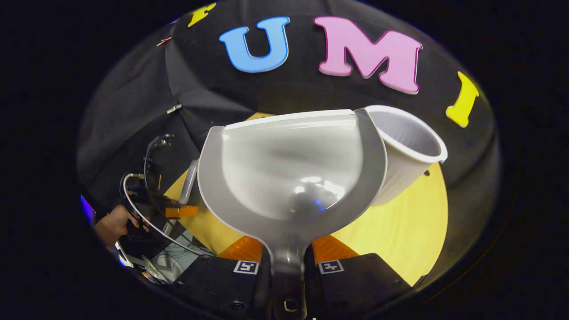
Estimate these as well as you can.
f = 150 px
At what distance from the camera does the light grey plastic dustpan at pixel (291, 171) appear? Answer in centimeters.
16.6 cm
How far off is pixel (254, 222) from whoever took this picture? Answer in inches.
5.2 in
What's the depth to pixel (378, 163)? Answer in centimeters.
12.2 cm
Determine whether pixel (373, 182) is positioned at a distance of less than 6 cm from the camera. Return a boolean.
False
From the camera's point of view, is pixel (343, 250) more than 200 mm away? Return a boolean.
False
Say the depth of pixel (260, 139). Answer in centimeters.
16.8 cm
